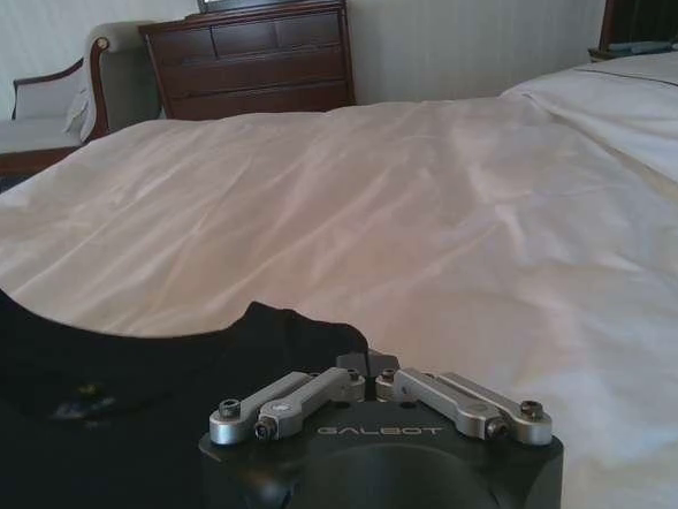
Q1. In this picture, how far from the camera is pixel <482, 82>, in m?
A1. roughly 2.901m

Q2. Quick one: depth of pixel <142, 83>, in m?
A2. roughly 2.650m

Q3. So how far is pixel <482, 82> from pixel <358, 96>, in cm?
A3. roughly 80.8cm

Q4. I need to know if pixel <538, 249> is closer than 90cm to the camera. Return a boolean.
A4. true

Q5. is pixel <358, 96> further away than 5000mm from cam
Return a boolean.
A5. false

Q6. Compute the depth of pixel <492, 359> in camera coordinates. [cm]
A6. roughly 34.3cm

